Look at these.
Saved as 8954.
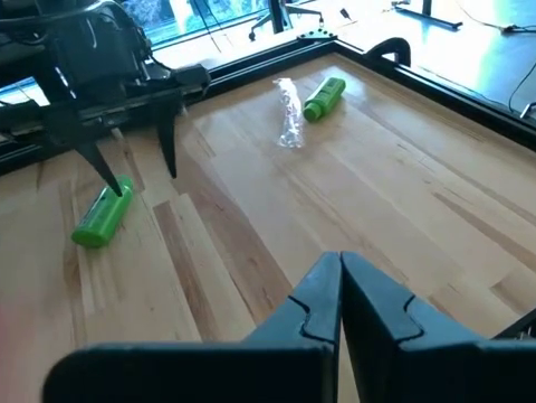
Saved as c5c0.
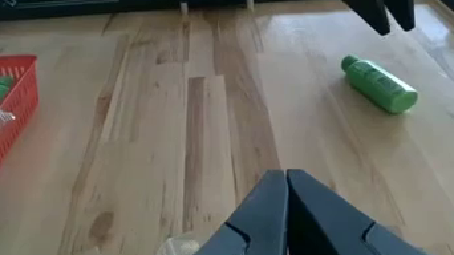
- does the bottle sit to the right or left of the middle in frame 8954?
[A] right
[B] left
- B
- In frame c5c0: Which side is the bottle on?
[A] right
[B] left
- A
